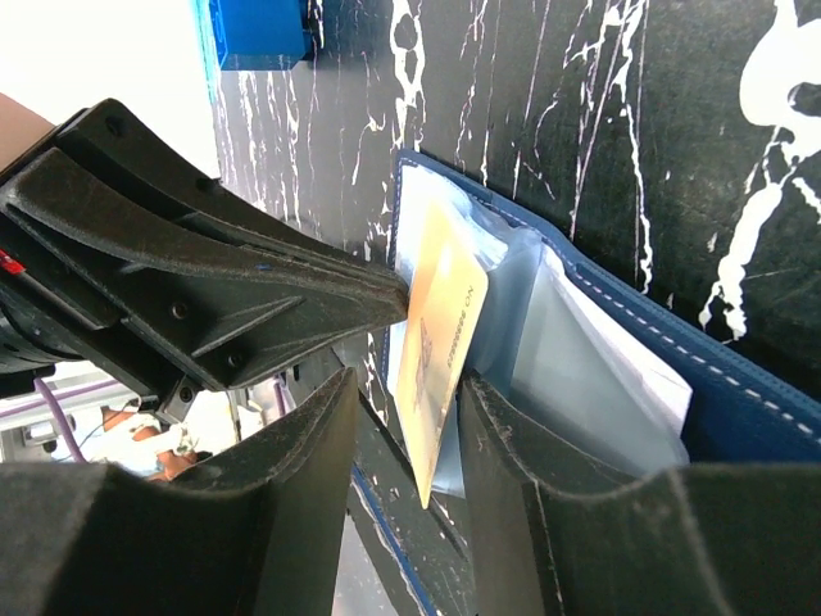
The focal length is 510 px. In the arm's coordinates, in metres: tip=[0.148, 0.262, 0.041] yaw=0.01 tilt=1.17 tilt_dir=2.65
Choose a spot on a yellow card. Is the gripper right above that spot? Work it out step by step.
Yellow card: pixel (449, 289)
Going straight down, the gripper lands at: (430, 374)
Error right in the image ≈ 0.004 m
Error up in the image ≈ 0.028 m
Image right, in the arm's axes = (cos(yaw), sin(yaw)) = (cos(0.01), sin(0.01)) = (1.000, 0.010)
Image up, in the arm's axes = (-sin(yaw), cos(yaw)) = (-0.010, 1.000)
Move = error right * image right + error up * image up = 0.004 * (1.000, 0.010) + 0.028 * (-0.010, 1.000) = (0.004, 0.028) m
Target = tip + move = (0.148, 0.262) + (0.004, 0.028) = (0.152, 0.290) m
Length of the move = sqrt(0.004^2 + 0.028^2) = 0.028 m
Lined up (within 0.02 m)? 0.028 >= 0.02, so no
